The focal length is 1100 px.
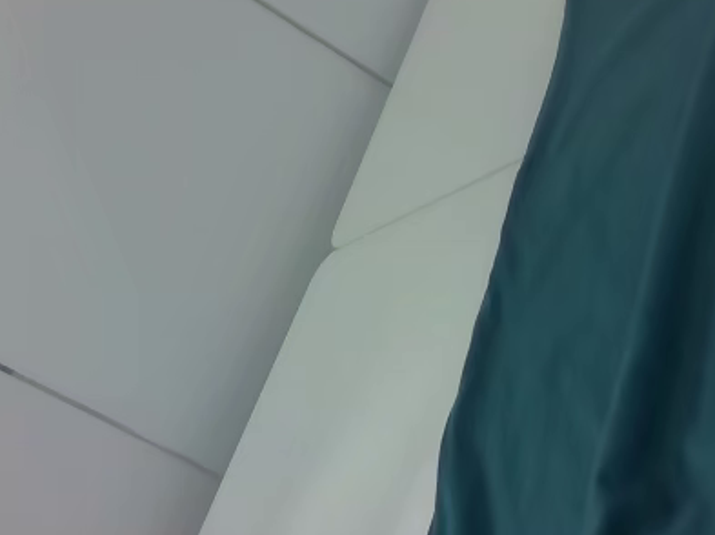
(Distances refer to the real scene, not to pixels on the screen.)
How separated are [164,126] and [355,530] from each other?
463 millimetres

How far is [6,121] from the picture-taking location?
2.970 ft

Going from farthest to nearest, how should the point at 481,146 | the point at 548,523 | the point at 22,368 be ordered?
the point at 22,368 > the point at 481,146 > the point at 548,523

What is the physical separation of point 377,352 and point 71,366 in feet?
1.032

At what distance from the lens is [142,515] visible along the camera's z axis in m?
0.940

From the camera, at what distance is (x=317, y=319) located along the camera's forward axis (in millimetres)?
900

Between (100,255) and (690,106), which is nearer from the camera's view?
(690,106)

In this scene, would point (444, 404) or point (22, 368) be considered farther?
point (22, 368)

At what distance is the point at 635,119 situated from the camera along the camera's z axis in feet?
1.859

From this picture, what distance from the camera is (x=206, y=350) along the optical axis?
38.24 inches

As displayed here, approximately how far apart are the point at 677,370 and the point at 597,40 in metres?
0.280

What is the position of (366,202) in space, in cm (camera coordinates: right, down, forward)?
(0.8, -5.5, 93.6)

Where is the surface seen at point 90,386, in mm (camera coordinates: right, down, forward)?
(-228, 102, 929)

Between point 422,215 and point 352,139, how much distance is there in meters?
0.266

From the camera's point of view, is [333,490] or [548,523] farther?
[333,490]

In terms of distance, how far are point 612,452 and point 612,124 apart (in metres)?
0.221

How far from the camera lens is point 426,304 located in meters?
0.707

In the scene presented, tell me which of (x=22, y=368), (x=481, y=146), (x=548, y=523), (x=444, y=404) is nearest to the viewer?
(x=548, y=523)

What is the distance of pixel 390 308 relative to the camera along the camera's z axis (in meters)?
0.764

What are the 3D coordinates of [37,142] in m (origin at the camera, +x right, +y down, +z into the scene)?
(-0.270, -0.105, 0.916)

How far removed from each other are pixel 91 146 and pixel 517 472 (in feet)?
1.860

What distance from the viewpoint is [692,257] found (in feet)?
1.516

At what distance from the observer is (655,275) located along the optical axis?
18.15 inches
